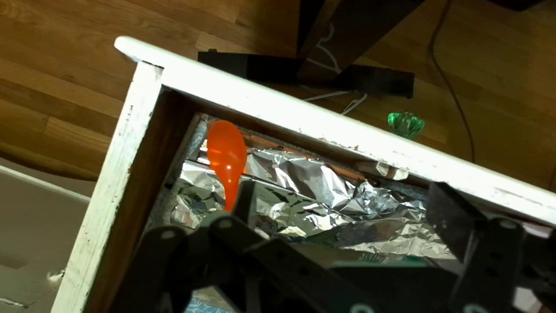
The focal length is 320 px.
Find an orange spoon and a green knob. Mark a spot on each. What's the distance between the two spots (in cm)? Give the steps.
Orange spoon: pixel (226, 149), depth ≈ 26.4 cm
Green knob: pixel (405, 124), depth ≈ 27.4 cm
Gap across the image ≈ 15.4 cm
Depth gap = 27.4 - 26.4 = 1.0 cm
Straight-line distance = √(gap across the image² + depth gap²) = √(15.4² + 1.0²) = 15.4 cm
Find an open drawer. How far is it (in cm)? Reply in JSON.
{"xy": [278, 104], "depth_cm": 22.6}
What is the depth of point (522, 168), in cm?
106.2
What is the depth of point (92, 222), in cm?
22.3
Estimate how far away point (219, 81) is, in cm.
22.2
